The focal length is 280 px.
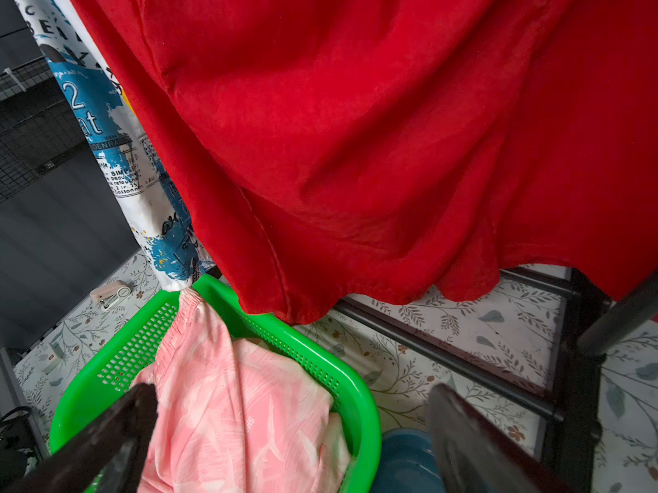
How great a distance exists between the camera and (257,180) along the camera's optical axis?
0.224 m

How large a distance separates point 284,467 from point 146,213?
28.3 cm

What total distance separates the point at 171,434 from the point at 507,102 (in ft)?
1.468

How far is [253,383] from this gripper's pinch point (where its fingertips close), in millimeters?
264

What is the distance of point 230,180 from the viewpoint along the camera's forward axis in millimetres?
254

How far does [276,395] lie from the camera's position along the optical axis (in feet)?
1.040

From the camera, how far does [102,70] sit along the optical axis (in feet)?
0.722

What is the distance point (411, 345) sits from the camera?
1.272 feet

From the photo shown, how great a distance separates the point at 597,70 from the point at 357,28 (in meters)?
0.191

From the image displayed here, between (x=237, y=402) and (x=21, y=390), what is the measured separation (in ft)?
1.629

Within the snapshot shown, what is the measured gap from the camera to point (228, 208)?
25.3cm

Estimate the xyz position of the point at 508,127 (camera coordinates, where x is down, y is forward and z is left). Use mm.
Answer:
(-94, 252, -149)

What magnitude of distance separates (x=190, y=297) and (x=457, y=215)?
0.335m

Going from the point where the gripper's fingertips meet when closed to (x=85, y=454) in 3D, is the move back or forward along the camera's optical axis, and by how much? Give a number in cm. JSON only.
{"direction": "back", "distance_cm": 4.0}

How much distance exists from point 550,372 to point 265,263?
36.3cm

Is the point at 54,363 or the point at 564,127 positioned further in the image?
the point at 54,363

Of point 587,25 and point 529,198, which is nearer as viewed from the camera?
point 587,25

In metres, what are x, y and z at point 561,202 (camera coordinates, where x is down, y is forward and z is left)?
(-0.042, 0.314, -0.233)

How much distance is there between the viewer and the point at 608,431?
334 millimetres

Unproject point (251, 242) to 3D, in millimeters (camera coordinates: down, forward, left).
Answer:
(-4, 276, 82)

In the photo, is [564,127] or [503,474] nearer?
[503,474]

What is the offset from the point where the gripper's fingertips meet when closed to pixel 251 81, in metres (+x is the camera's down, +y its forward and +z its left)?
(-0.152, 0.082, 0.040)

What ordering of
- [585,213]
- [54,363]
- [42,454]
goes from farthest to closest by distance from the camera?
[54,363]
[42,454]
[585,213]

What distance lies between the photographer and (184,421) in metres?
0.310

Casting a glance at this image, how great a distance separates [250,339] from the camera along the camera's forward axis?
40.2cm

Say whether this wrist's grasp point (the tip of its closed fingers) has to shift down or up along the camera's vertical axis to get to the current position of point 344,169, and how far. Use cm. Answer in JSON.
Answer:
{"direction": "up", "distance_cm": 10.7}

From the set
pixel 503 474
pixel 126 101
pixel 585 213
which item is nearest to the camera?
pixel 503 474
